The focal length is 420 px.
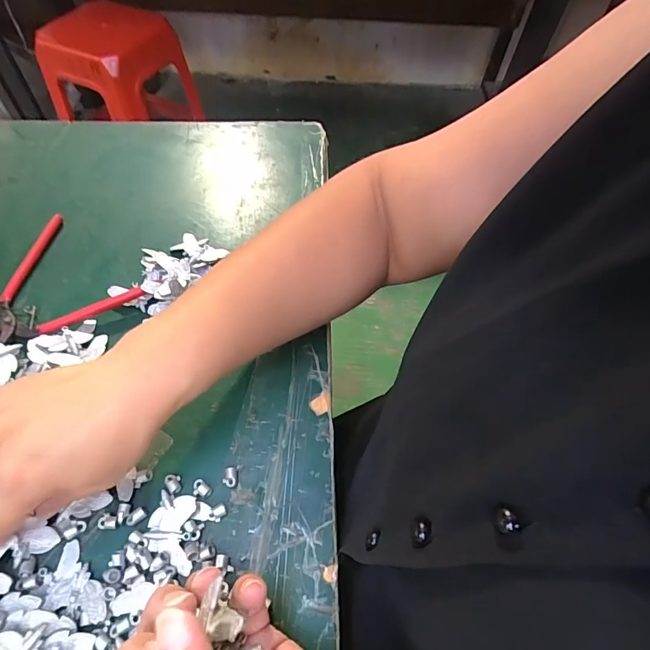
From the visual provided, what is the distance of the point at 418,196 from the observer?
0.26 metres

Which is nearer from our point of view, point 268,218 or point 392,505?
point 392,505

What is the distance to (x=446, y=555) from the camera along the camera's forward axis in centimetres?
16.5

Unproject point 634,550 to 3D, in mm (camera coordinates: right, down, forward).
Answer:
(95, 69, 126)

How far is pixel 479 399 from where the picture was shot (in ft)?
0.60

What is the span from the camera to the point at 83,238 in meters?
0.39

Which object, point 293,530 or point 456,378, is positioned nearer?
point 456,378

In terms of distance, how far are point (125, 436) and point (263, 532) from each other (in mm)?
107

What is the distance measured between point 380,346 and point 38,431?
1054 mm

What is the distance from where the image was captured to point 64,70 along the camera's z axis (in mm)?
1105

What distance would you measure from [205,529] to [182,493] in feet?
0.10

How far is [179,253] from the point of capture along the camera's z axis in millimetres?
377

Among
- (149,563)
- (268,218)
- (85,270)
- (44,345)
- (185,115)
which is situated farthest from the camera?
(185,115)

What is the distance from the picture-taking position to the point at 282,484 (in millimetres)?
273

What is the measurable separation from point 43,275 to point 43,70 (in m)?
1.13

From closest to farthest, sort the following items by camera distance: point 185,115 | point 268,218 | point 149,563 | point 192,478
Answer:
1. point 149,563
2. point 192,478
3. point 268,218
4. point 185,115

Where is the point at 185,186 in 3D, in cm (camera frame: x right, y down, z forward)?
(-14.3, -14.0, 42.9)

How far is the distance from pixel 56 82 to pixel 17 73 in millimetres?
172

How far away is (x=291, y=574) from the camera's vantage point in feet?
0.80

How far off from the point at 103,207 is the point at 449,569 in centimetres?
42.8

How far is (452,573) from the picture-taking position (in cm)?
16.0

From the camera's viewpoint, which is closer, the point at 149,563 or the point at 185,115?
the point at 149,563

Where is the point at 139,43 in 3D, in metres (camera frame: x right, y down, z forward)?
(-0.503, -0.759, 1.159)
